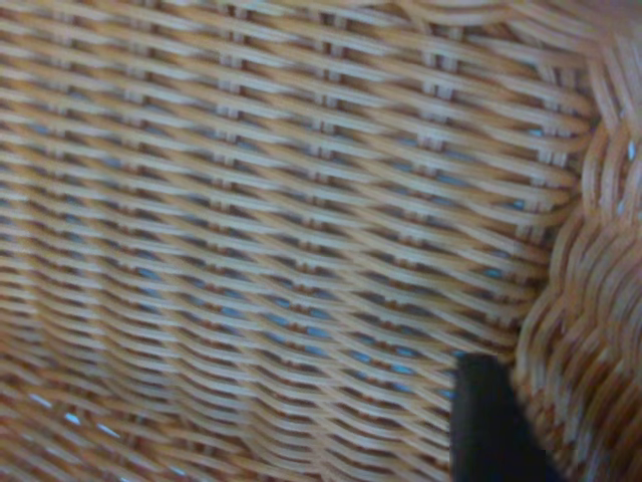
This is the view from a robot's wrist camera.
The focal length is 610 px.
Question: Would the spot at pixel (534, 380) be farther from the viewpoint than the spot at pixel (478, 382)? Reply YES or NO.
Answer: YES

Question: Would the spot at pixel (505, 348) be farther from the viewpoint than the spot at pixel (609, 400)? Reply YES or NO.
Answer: YES

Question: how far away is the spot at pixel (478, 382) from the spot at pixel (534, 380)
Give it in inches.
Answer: about 1.1 inches

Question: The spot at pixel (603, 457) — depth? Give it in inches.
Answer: about 4.7 inches

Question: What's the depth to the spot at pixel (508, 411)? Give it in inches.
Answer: about 3.9 inches

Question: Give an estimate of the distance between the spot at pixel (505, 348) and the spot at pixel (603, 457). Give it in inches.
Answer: about 1.4 inches

